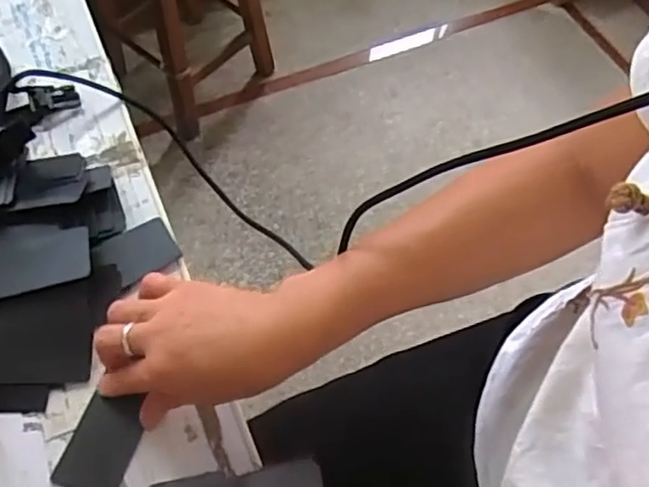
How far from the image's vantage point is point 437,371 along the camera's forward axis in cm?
60.4

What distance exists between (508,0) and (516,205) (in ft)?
5.075

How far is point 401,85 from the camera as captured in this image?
5.300 feet

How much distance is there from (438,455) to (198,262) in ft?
2.910

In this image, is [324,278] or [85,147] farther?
[85,147]

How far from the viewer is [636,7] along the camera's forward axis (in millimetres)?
1649

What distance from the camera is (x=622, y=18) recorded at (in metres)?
1.643

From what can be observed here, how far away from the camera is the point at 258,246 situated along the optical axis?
1.411 meters

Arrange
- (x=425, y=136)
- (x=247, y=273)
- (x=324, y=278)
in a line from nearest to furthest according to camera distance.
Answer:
(x=324, y=278) < (x=247, y=273) < (x=425, y=136)

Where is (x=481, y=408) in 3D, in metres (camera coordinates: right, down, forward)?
(0.118, 0.122, 0.515)

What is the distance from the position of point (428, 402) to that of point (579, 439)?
0.227 meters

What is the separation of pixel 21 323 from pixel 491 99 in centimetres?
127.4

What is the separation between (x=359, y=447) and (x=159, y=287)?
0.785ft

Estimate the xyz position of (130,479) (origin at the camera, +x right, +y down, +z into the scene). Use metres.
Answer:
(-0.130, 0.156, 0.463)

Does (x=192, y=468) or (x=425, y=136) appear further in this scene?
(x=425, y=136)

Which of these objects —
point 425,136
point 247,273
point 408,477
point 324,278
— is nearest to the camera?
point 324,278

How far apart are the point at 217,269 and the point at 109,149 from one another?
0.813 m

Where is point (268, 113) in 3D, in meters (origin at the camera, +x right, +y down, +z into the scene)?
(-0.134, -0.311, 1.589)

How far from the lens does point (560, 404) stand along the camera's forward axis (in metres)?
0.391

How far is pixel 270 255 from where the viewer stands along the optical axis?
1.411m

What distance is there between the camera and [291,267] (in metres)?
1.419

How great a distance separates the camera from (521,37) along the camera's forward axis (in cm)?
164.0
